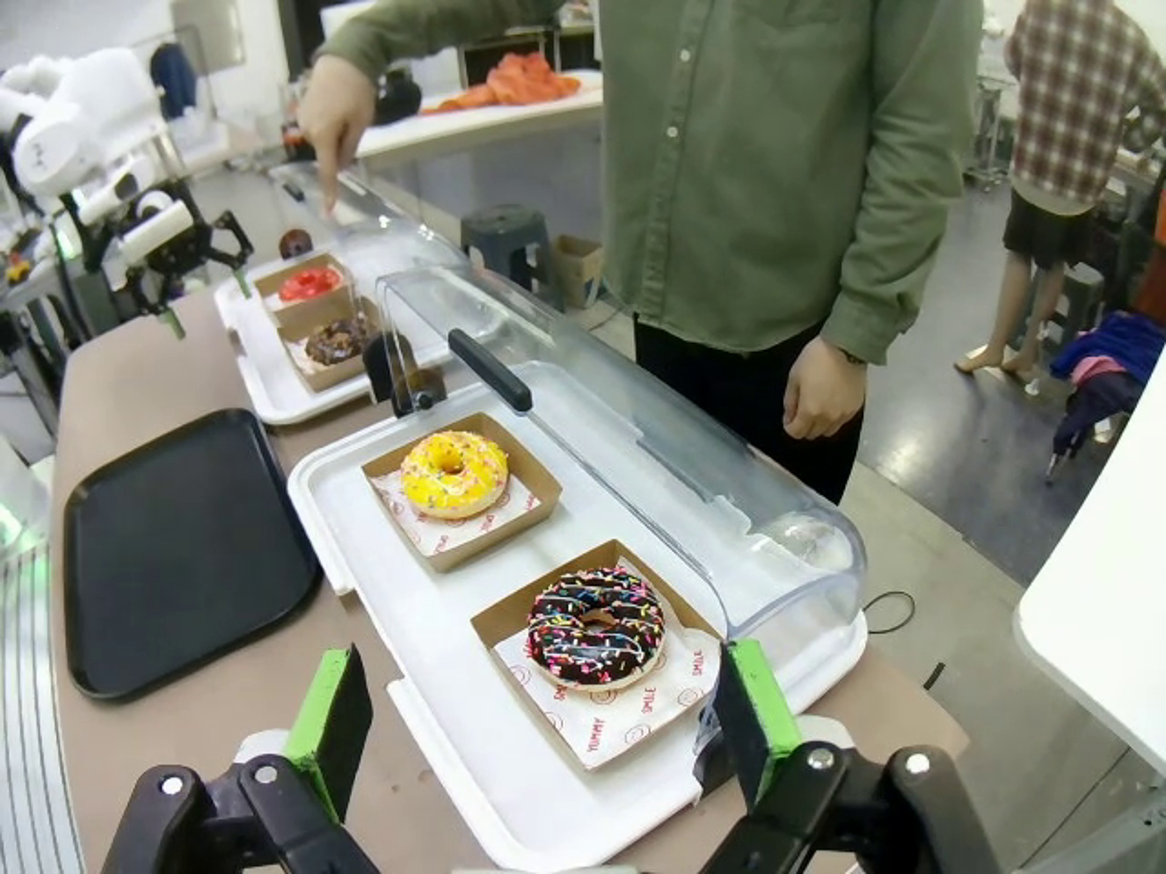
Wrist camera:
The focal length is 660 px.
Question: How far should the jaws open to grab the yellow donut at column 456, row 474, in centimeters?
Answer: Somewhere near 9.2 centimeters.

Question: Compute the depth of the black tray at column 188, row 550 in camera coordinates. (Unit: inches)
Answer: Its depth is about 21.6 inches.

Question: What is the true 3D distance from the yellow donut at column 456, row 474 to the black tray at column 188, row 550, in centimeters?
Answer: roughly 27.7 centimeters

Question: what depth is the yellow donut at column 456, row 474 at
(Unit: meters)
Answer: Maybe 0.578 meters.

